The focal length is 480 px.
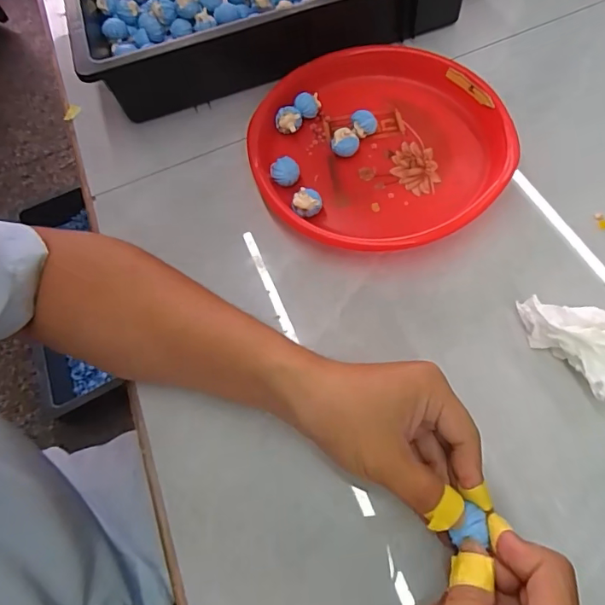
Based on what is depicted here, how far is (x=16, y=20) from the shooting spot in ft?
5.656

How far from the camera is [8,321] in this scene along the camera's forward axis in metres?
0.368

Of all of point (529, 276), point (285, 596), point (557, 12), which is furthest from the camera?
point (557, 12)

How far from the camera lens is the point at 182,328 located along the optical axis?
352mm

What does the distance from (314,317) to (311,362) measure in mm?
89

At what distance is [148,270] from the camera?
375mm

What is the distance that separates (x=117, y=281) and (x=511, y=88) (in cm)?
45.4

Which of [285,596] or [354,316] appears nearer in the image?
[285,596]

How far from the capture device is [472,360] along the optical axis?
1.291ft

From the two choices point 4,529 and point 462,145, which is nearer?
point 4,529

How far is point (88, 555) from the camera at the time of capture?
40.2cm

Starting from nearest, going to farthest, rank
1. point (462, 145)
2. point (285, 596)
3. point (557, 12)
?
point (285, 596) → point (462, 145) → point (557, 12)

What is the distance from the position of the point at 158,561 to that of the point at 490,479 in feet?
0.995

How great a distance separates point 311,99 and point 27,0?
1934mm

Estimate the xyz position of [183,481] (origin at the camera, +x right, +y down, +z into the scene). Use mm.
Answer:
(-81, 118, 374)

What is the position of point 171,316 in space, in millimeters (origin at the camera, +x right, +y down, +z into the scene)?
(-91, 5, 355)

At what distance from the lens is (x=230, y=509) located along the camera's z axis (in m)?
0.367

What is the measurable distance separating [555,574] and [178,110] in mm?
509

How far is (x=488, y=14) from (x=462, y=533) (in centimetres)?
55.8

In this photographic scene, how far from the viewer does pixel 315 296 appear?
16.71 inches

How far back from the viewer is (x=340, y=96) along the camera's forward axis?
510 mm

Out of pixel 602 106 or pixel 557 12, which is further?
pixel 557 12

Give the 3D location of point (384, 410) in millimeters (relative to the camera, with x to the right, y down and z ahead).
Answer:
(52, 61, 310)
